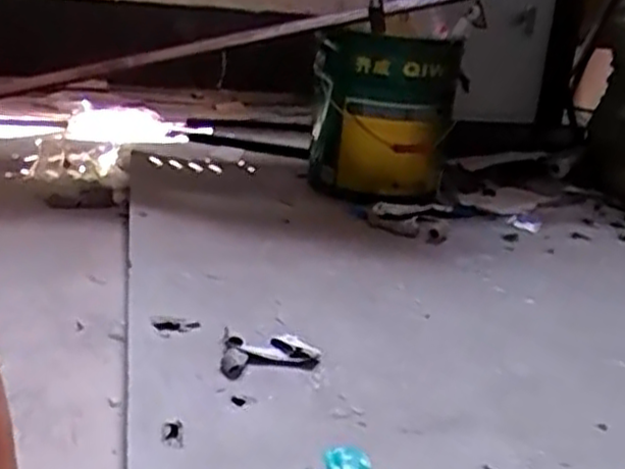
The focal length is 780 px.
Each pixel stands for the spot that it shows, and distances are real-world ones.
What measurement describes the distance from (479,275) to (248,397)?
557mm

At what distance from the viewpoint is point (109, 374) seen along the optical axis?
2.790 feet

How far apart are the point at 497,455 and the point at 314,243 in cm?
64.9

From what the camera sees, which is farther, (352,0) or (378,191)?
(352,0)

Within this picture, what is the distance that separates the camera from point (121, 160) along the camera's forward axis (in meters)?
1.631

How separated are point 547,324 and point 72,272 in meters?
0.660

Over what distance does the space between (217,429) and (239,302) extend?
0.985 ft

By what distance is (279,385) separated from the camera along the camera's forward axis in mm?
850

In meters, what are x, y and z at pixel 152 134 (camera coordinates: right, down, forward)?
(-0.394, -0.248, 1.941)

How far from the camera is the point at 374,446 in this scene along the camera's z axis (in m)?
0.755

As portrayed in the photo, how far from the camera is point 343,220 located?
150.2cm

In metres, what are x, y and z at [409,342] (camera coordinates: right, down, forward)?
(0.126, 0.140, 1.015)

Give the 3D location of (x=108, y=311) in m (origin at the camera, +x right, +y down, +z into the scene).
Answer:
(-0.256, 0.097, 0.991)

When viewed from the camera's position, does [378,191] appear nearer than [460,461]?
No

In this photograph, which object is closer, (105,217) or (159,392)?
(159,392)

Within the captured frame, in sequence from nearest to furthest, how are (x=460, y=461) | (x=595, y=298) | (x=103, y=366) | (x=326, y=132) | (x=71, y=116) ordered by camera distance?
1. (x=460, y=461)
2. (x=103, y=366)
3. (x=595, y=298)
4. (x=326, y=132)
5. (x=71, y=116)

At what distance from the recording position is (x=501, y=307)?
1155 millimetres

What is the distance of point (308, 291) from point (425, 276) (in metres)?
0.223

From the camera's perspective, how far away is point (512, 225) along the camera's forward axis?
4.719 ft

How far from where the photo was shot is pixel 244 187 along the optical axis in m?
1.708

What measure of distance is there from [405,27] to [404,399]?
3.458 feet

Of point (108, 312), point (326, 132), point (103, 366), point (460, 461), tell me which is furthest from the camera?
point (326, 132)

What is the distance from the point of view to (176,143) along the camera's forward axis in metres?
1.929
